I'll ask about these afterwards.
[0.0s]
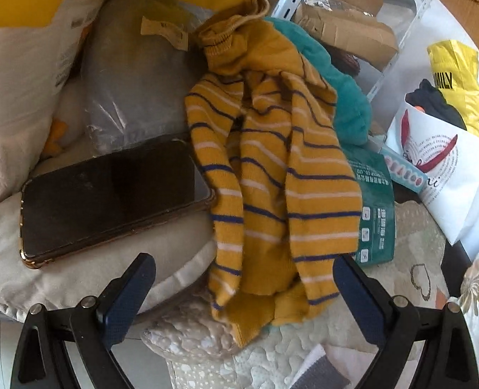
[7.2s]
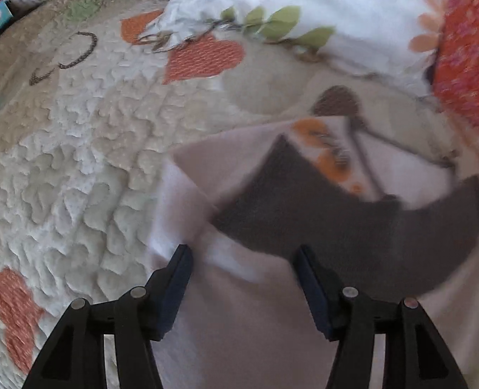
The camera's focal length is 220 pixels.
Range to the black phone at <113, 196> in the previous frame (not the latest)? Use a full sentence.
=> The estimated depth of the black phone at <113, 196> in the previous frame (not the latest) from the camera is 13 cm.
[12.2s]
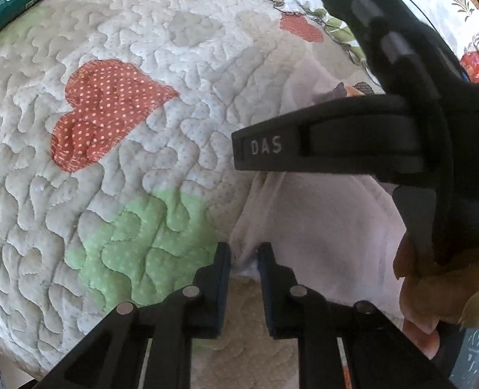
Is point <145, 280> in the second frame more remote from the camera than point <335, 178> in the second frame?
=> No
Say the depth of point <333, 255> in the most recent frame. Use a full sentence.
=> The distance between the lens and point <333, 255> in the most recent frame is 15 cm.
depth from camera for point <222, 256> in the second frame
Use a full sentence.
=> From where the picture was taken, point <222, 256> in the second frame is about 13 cm away.
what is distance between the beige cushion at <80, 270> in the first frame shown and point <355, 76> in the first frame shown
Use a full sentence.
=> The actual distance between the beige cushion at <80, 270> in the first frame shown and point <355, 76> in the first frame shown is close to 79 cm.
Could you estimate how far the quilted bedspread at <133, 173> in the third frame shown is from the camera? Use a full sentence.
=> The camera is separated from the quilted bedspread at <133, 173> in the third frame shown by 11 cm.
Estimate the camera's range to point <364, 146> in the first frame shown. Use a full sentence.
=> The scene depth at point <364, 146> in the first frame shown is 38 cm.
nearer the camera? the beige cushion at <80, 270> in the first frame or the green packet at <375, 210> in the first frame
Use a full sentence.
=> Between the beige cushion at <80, 270> in the first frame and the green packet at <375, 210> in the first frame, the one more in the foreground is the beige cushion.
